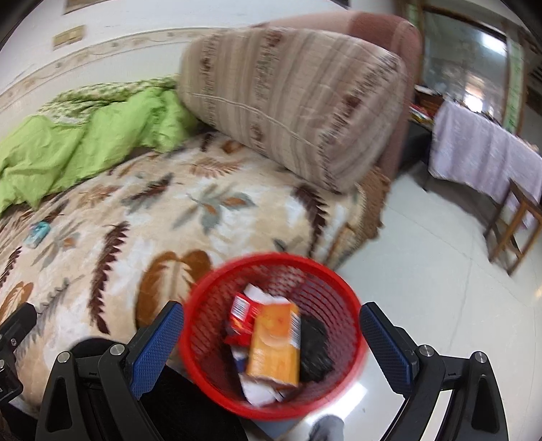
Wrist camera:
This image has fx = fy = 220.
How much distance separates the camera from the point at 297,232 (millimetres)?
Depth: 373 millimetres.
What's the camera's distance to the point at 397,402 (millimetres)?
411 millimetres.
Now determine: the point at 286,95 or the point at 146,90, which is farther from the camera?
Looks like the point at 146,90.
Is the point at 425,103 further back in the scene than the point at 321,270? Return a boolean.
true
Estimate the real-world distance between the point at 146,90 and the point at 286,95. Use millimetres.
My estimate is 656 millimetres.
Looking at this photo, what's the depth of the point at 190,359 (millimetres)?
Somewhere near 175 millimetres.
